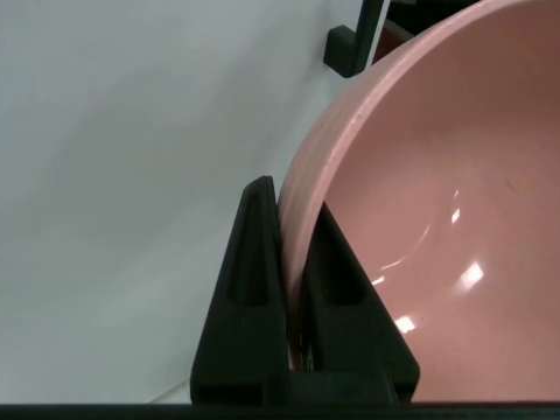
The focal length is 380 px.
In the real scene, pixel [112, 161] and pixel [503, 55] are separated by 15.7 centimeters, point to point.
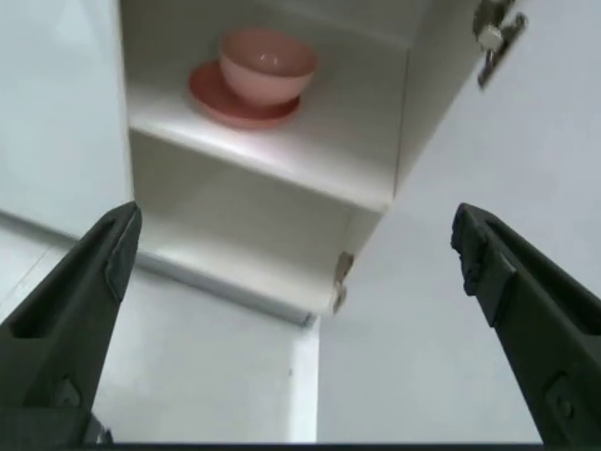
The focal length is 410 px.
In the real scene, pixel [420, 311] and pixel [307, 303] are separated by 36.9 centimeters, point to point.
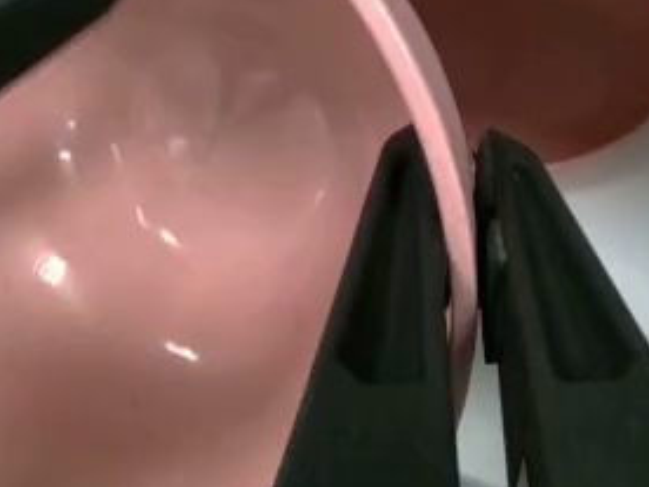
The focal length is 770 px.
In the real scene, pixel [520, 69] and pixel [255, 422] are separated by 24.4 centimeters, point to point.
